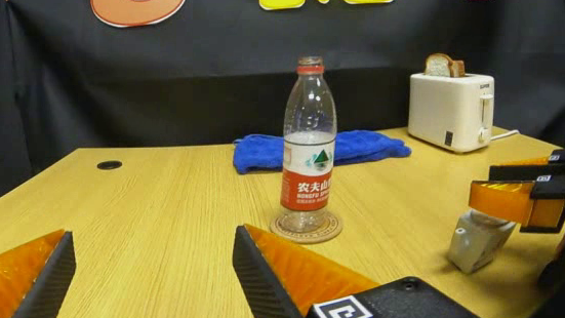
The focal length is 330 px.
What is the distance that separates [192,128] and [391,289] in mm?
713

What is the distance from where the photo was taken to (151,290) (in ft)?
0.877

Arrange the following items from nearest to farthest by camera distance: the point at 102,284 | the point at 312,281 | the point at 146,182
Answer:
the point at 312,281 < the point at 102,284 < the point at 146,182

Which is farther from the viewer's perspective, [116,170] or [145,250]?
[116,170]

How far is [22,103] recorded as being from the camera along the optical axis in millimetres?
647

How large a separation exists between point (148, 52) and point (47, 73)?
1.005 feet

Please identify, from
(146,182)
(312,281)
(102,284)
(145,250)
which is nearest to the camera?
(312,281)

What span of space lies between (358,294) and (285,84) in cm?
68.9

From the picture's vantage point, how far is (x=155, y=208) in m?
0.429

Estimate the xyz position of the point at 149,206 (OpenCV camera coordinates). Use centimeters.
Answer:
(-18.2, 8.1, 43.4)

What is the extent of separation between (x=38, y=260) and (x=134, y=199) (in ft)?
1.222

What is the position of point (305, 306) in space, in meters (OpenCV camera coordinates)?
(0.013, 0.058, 0.106)

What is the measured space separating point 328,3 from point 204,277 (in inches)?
27.36

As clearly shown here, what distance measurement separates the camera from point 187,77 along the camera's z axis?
0.699 metres

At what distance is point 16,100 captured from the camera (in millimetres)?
640

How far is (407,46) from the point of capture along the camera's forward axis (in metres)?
0.750

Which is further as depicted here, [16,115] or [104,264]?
[16,115]

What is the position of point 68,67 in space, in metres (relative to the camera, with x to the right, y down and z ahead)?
(-0.525, -0.254, 0.655)

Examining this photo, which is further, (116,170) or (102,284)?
(116,170)

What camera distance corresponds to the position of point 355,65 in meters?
0.744

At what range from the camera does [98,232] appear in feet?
1.144

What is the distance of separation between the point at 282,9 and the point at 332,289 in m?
0.723

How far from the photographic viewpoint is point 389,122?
2.684 ft
